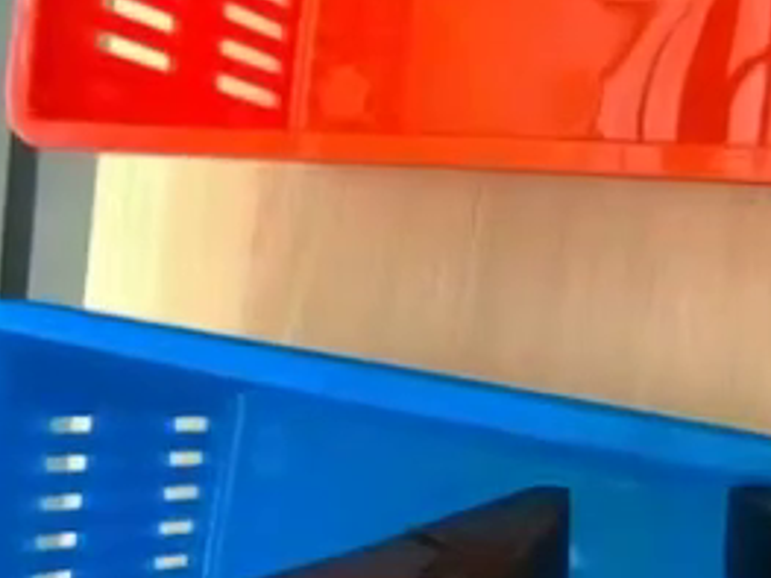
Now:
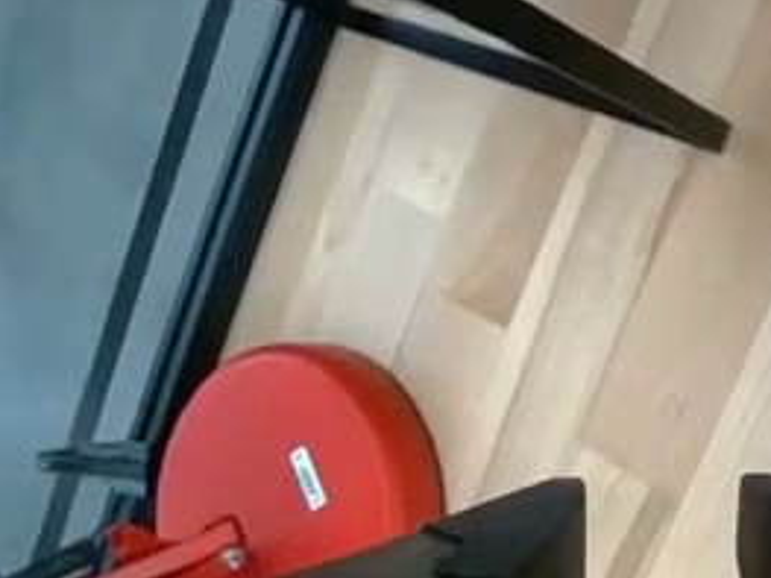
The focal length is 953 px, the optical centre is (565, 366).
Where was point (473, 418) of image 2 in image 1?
out of view
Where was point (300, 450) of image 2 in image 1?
out of view
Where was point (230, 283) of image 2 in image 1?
out of view
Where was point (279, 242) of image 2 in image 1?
out of view
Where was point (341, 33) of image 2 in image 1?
out of view
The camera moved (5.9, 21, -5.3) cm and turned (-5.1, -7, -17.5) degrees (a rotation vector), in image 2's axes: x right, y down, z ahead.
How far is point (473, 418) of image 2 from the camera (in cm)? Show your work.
Match in image 1: out of view, so can't triangulate
Depth ~ 37.6 cm
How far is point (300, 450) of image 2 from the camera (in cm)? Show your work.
Match in image 1: out of view, so can't triangulate
Depth ~ 38.4 cm
